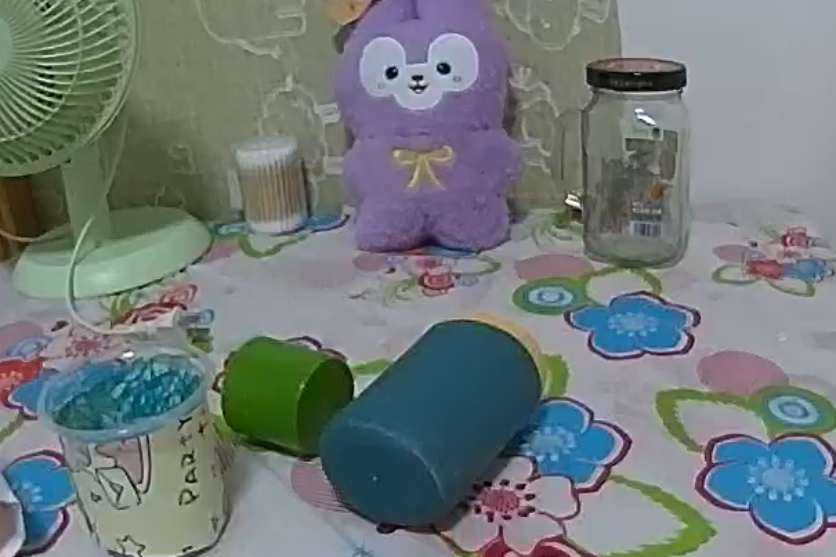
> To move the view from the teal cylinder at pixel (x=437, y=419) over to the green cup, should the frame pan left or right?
left
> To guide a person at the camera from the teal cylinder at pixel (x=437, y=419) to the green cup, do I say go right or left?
left
